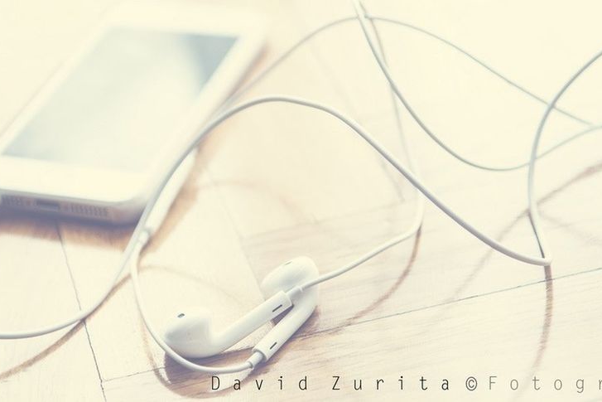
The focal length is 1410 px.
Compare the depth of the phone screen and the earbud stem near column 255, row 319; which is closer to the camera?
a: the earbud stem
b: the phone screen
a
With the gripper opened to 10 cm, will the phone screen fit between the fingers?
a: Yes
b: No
a
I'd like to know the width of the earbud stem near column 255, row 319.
0.5 cm
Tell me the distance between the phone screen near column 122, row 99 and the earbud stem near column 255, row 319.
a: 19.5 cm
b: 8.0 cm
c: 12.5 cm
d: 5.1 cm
c
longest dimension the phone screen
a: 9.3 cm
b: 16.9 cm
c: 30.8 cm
a
